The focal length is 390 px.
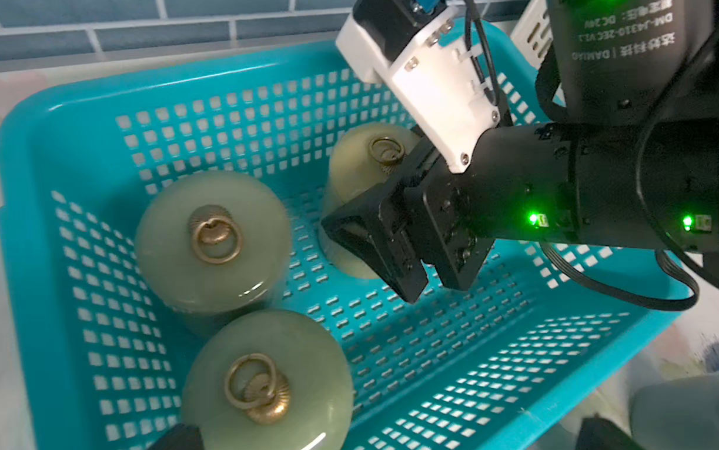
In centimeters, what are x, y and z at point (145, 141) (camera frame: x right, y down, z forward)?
(-13.7, -5.1, 26.4)

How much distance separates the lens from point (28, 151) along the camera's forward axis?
8.34 inches

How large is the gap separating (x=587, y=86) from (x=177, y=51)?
392 millimetres

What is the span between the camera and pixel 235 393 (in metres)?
0.191

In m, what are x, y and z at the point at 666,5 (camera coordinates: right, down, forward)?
(0.087, -0.058, 0.101)

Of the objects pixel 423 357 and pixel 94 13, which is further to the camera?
pixel 94 13

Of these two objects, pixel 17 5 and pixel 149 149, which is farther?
pixel 17 5

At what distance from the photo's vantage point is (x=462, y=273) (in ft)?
0.620

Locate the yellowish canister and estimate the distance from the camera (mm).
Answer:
(363, 158), 260 mm

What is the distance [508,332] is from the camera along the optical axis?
0.320 metres

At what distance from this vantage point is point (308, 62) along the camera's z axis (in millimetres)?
274

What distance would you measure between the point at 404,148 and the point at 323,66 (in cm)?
8.2

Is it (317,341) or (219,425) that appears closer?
(219,425)

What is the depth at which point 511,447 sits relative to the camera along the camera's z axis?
0.191 meters

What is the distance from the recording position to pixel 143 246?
0.217m

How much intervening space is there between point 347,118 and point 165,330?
0.644 feet

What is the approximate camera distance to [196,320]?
0.748 feet

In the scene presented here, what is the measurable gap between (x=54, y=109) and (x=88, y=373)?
0.432 feet
